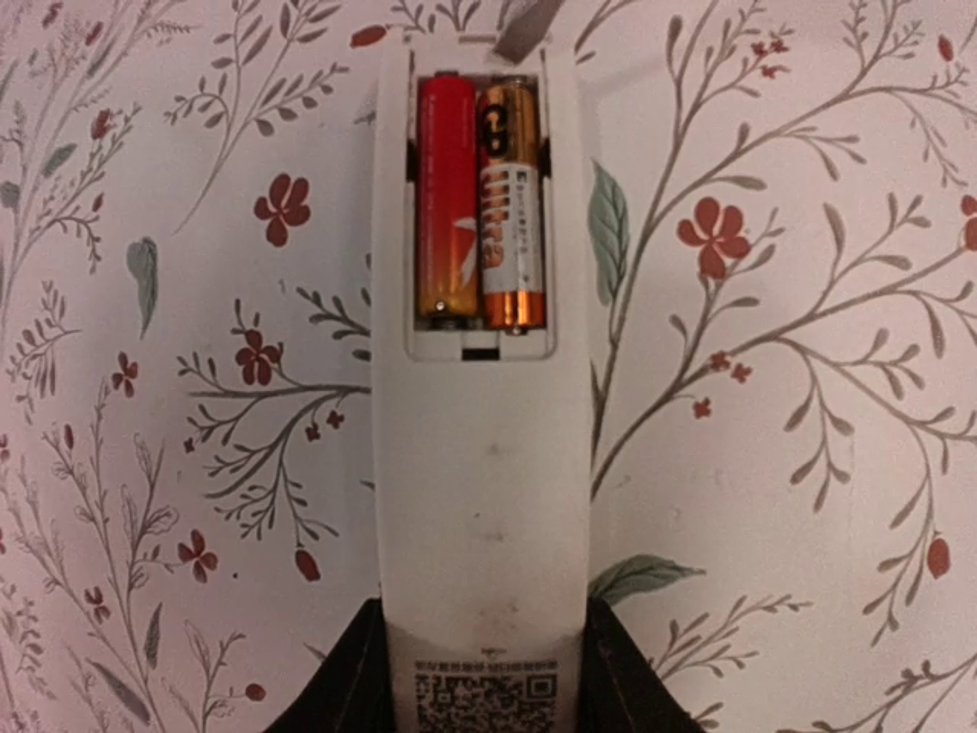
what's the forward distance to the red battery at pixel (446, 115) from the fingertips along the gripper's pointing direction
2.8 centimetres from the fingertips.
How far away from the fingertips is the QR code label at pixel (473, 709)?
approx 1.8 centimetres
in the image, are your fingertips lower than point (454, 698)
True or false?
False.
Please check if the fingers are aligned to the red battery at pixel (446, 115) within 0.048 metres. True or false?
false
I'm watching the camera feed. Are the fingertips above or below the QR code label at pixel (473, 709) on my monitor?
The fingertips appear above the QR code label at pixel (473, 709) in the photo.
